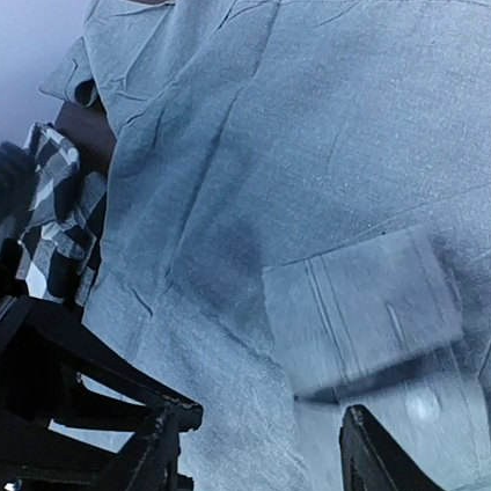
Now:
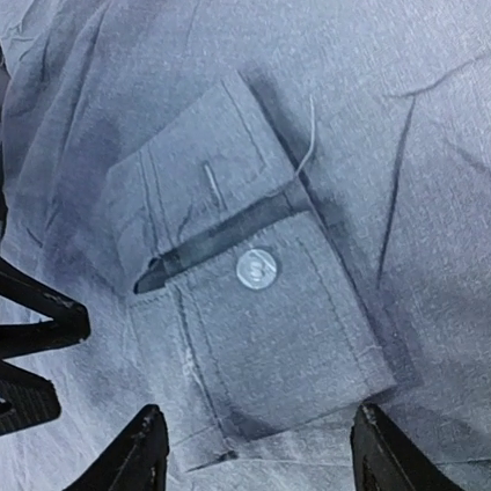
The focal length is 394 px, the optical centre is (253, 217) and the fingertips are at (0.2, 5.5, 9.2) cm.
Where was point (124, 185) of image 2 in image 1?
[289, 294]
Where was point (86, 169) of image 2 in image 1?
[212, 256]
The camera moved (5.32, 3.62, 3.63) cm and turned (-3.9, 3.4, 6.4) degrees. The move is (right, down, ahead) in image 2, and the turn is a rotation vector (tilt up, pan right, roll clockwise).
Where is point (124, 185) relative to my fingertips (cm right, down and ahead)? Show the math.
Match in image 1: (289, 294)
Lens distortion: small
Corrected for the turn = (289, 294) rotated by (3.9, -3.4, -6.4) degrees = (272, 263)
Shift in x = 272 - 124 = 148 px
Pixels from centre = 272 - 253 = 19 px
Depth = (focal length * move right - pixels from centre * move ahead) / shift = (394 * 5.32 - 19 * 3.63) / 148 = (2096.08 - 68.97) / 148 = 2027.11 / 148 = 13.7 cm
Right of the camera: about -4.7 cm
Down from the camera: about -1.2 cm
Offset = (right, down, depth) - fingertips = (-4.7, -1.2, 13.7) - (0.2, 5.5, 9.2) = (-4.9, -6.7, 4.5) cm
Would the fingertips close on that exact spot? no
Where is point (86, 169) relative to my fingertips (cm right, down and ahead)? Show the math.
Match in image 1: (212, 256)
Lens distortion: too large to triangulate
Depth: about 19.7 cm
Right of the camera: about -9.0 cm
Down from the camera: about -2.6 cm
Offset = (right, down, depth) - fingertips = (-9.0, -2.6, 19.7) - (0.2, 5.5, 9.2) = (-9.2, -8.1, 10.5) cm
Would the fingertips close on that exact spot? no
